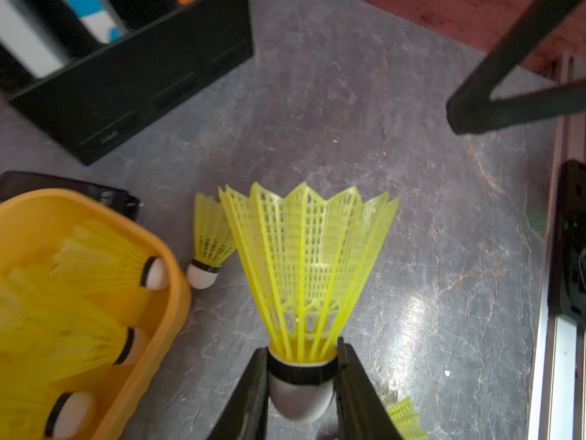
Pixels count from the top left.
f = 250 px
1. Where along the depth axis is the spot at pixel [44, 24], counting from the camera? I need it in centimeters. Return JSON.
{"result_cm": 20.9}
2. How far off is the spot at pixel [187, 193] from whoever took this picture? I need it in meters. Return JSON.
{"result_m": 0.279}
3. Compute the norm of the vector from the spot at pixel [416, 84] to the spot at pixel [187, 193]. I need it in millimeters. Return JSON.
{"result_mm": 347}
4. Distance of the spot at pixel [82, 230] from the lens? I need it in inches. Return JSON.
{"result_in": 8.0}
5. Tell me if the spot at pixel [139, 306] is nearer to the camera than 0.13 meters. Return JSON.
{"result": false}
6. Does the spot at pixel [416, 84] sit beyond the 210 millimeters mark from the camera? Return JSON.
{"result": true}
